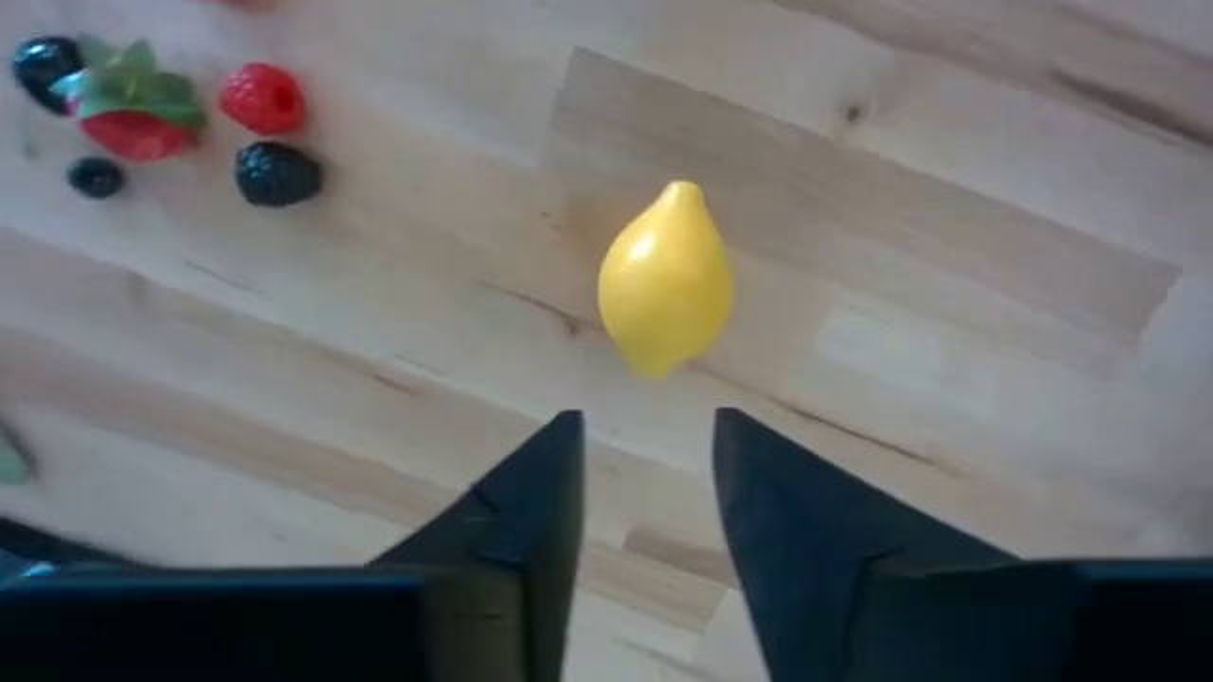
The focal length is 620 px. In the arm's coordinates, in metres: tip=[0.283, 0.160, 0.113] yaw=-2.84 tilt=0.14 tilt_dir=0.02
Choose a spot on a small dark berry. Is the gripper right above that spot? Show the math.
Small dark berry: at (279, 173)
Spot straight below the gripper: (675, 312)
Offset right in the image: about -0.135 m
Offset up in the image: about 0.039 m
Image right, in the arm's axes = (cos(yaw), sin(yaw)) = (cos(-2.84), sin(-2.84)) = (-0.955, -0.297)
Image up, in the arm's axes = (-sin(yaw), cos(yaw)) = (0.297, -0.955)
Move = offset right * image right + offset up * image up = -0.135 * (-0.955, -0.297) + 0.039 * (0.297, -0.955) = (0.141, 0.003) m
New position = tip + move = (0.283, 0.160) + (0.141, 0.003) = (0.424, 0.163) m
Length of the move = sqrt(0.141^2 + 0.003^2) = 0.141 m
Lined up (within 0.02 m)? 0.141 >= 0.02, so no
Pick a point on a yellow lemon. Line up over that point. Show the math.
Yellow lemon: at (664, 275)
Spot straight below the gripper: (675, 312)
Offset right in the image: about -0.004 m
Offset up in the image: about 0.012 m
Image right, in the arm's axes = (cos(yaw), sin(yaw)) = (cos(-2.84), sin(-2.84)) = (-0.955, -0.297)
Image up, in the arm's axes = (-sin(yaw), cos(yaw)) = (0.297, -0.955)
Move = offset right * image right + offset up * image up = -0.004 * (-0.955, -0.297) + 0.012 * (0.297, -0.955) = (0.007, -0.010) m
New position = tip + move = (0.283, 0.160) + (0.007, -0.010) = (0.290, 0.150) m
Length of the move = sqrt(0.007^2 + (-0.010)^2) = 0.012 m
Lined up to begin with (within 0.02 m)? 0.012 < 0.02, so yes
